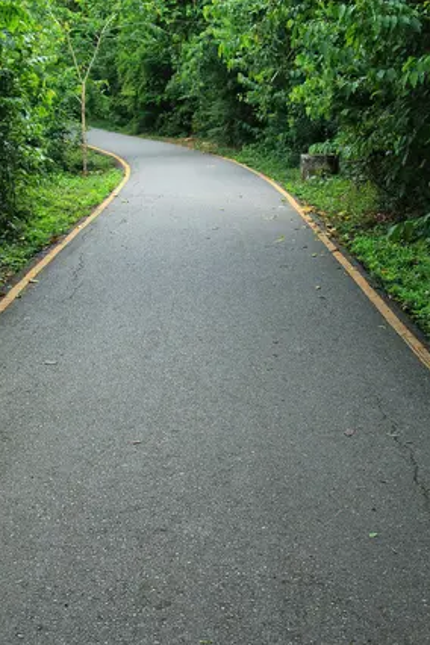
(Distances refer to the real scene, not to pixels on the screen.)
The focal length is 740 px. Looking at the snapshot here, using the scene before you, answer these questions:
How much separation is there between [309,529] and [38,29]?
11387 millimetres

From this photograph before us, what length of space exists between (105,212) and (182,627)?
11.6 m

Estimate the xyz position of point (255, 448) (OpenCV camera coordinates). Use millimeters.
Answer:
(248, 784, 4631)

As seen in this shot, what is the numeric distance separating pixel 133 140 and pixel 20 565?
121 feet

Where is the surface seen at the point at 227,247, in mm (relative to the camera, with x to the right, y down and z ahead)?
(185, -1090, 10700)

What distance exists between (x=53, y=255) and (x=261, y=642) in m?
7.81

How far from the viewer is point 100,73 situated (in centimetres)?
4111

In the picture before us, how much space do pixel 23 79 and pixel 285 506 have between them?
30.9 feet

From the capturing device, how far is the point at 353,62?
7.73 m

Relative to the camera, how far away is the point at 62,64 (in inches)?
907

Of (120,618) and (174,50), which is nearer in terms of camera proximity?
(120,618)

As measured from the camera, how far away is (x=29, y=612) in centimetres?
319

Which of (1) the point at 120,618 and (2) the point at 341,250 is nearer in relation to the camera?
(1) the point at 120,618

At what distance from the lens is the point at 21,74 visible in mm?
11261

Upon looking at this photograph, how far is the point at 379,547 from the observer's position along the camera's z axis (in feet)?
12.1

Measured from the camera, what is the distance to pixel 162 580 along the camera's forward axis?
134 inches

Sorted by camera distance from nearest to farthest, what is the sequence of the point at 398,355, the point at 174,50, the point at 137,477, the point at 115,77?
the point at 137,477 → the point at 398,355 → the point at 174,50 → the point at 115,77

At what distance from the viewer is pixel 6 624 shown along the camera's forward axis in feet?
10.2

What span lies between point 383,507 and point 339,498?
0.23 metres

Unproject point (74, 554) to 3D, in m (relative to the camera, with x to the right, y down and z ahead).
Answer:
(-0.68, 1.12, 3.58)

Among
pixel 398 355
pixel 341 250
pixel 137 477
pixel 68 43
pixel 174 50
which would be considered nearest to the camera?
pixel 137 477

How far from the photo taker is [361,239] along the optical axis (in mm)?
10603

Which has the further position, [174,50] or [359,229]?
[174,50]
